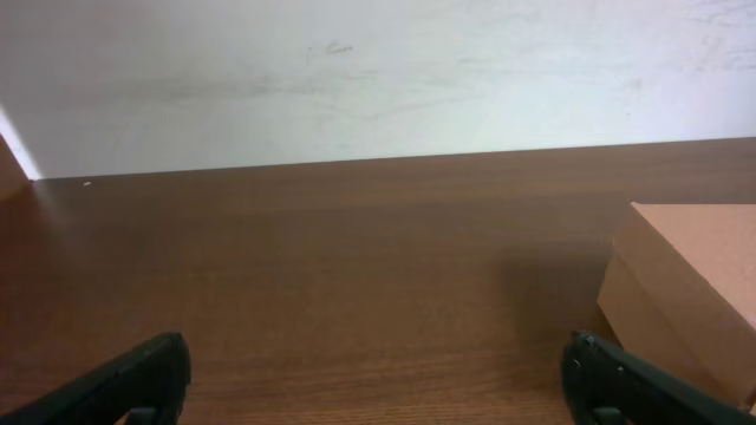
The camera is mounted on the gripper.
Counting only the direction the gripper points, the box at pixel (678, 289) is ahead of the jaw tips by 119mm.
To reach the box, the hand has to go right.
